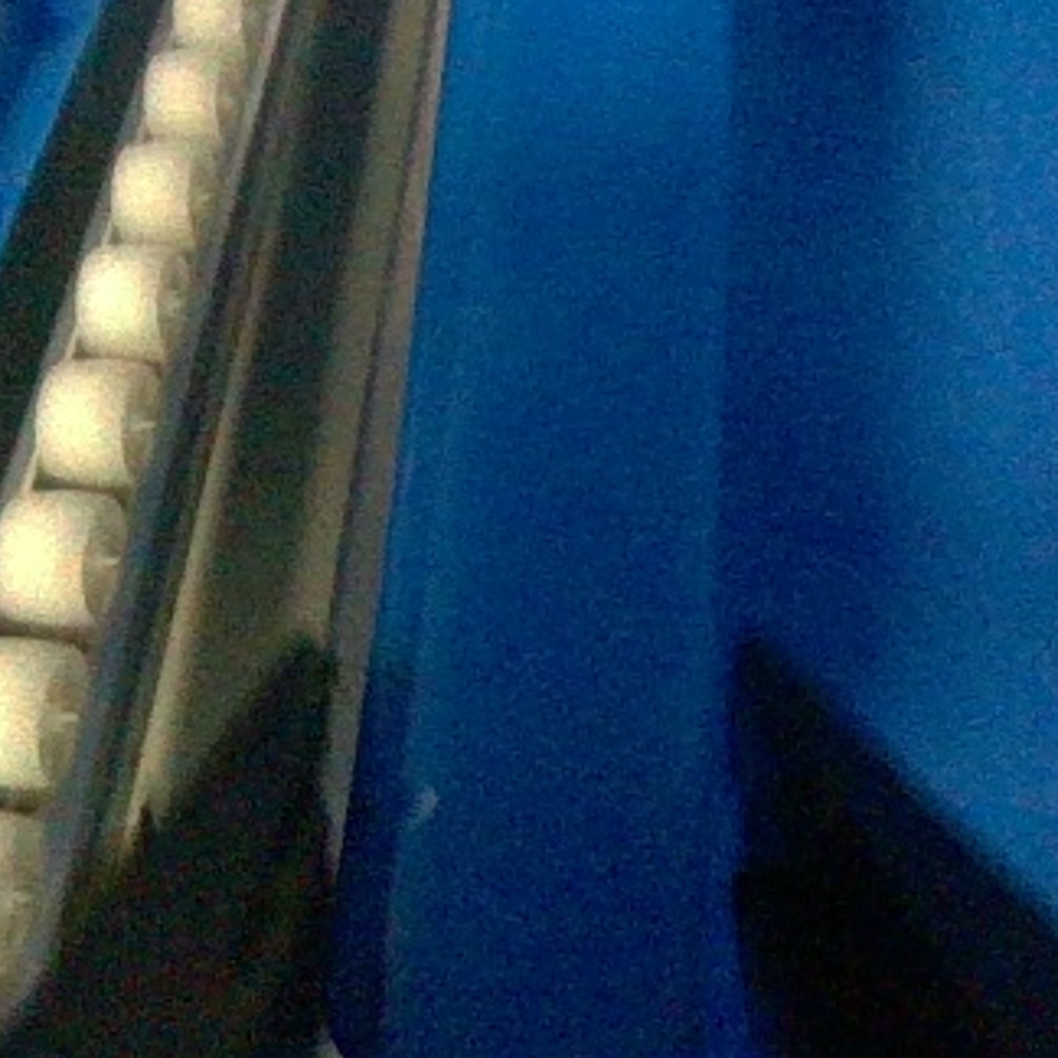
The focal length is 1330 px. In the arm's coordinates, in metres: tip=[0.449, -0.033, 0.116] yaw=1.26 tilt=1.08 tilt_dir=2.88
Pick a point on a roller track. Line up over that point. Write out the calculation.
Roller track: pixel (76, 429)
Where the gripper would land: (533, 689)
Offset right in the picture ~ -0.106 m
Offset up in the picture ~ 0.124 m
Picture right, in the arm's axes = (cos(yaw), sin(yaw)) = (cos(1.26), sin(1.26)) = (0.306, 0.952)
Picture up, in the arm's axes = (-sin(yaw), cos(yaw)) = (-0.952, 0.306)
Move = offset right * picture right + offset up * picture up = -0.106 * (0.306, 0.952) + 0.124 * (-0.952, 0.306) = (-0.150, -0.063) m
Target = tip + move = (0.449, -0.033) + (-0.150, -0.063) = (0.299, -0.096) m
Distance to move = sqrt((-0.150)**2 + (-0.063)**2) = 0.163 m
Lined up before moving (within 0.02 m)? 0.163 >= 0.02, so no
